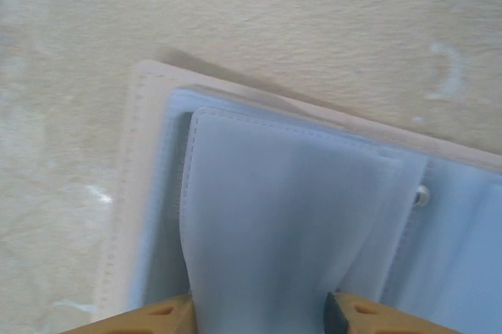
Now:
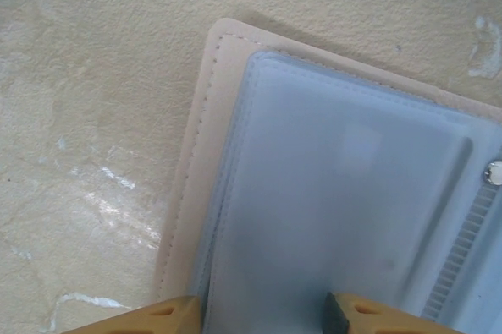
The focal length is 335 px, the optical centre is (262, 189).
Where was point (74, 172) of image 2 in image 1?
[64, 189]
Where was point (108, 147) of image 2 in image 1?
[92, 167]
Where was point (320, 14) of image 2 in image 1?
[280, 43]
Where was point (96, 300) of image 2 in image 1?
[82, 307]
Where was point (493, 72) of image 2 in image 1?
[453, 95]
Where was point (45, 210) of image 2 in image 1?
[39, 223]
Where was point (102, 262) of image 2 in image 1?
[88, 271]
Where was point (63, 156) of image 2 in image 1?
[53, 174]
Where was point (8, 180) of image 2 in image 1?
[8, 196]
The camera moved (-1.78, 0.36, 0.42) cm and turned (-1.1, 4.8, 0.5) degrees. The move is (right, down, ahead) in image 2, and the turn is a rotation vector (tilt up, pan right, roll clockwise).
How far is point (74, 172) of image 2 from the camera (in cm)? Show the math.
Match in image 1: (64, 189)
Lens distortion: small
Without the rotation = (64, 189) rotated by (1.1, -4.8, -0.5) degrees = (24, 184)
Shift in x = 24 - 74 = -50 px
Pixels from centre = 24 - 262 = -238 px
Depth = (focal length · move right - pixels from centre · move ahead) / shift = (335 · (-1.78) - (-238) · 0.42) / (-50) = (-596.3 - (-99.96)) / (-50) = -496.34 / (-50) = 9.9 cm
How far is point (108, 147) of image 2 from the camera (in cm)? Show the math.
Match in image 1: (92, 167)
Lens distortion: small
Without the rotation = (92, 167) rotated by (1.1, -4.8, -0.5) degrees = (55, 161)
Shift in x = 55 - 108 = -53 px
Pixels from centre = 55 - 262 = -207 px
Depth = (focal length · move right - pixels from centre · move ahead) / shift = (335 · (-1.78) - (-207) · 0.42) / (-53) = (-596.3 - (-86.94)) / (-53) = -509.36 / (-53) = 9.6 cm
